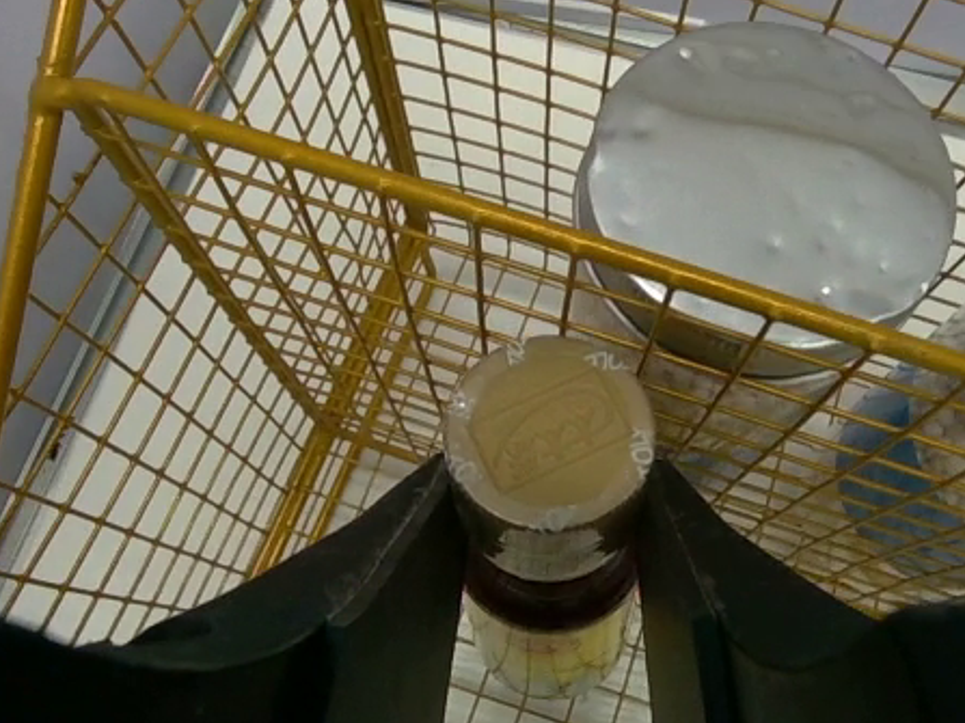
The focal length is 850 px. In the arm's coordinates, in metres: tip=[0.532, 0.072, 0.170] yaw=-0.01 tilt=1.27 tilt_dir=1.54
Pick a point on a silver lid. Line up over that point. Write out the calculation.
Silver lid: pixel (758, 152)
Going straight down, the gripper lands at: (538, 595)
Error right in the image ~ 0.030 m
Error up in the image ~ 0.040 m
Image right, in the arm's axes = (cos(yaw), sin(yaw)) = (cos(-0.01), sin(-0.01)) = (1.000, -0.010)
Image up, in the arm's axes = (-sin(yaw), cos(yaw)) = (0.010, 1.000)
Move = error right * image right + error up * image up = 0.030 * (1.000, -0.010) + 0.040 * (0.010, 1.000) = (0.030, 0.040) m
Target = tip + move = (0.532, 0.072) + (0.030, 0.040) = (0.562, 0.112) m
Length of the move = sqrt(0.030**2 + 0.040**2) = 0.050 m
Lined up already (within 0.02 m)? 0.050 >= 0.02, so no
